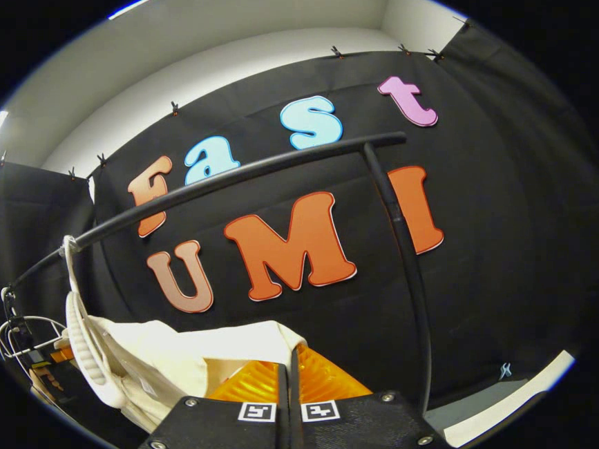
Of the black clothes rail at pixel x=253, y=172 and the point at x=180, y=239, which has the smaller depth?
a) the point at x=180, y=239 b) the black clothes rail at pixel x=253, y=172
b
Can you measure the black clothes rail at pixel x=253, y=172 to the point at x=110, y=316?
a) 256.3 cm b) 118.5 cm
b
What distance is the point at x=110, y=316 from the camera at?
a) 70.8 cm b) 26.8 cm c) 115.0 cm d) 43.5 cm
a
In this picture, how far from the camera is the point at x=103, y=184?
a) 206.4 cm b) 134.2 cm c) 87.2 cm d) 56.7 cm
c
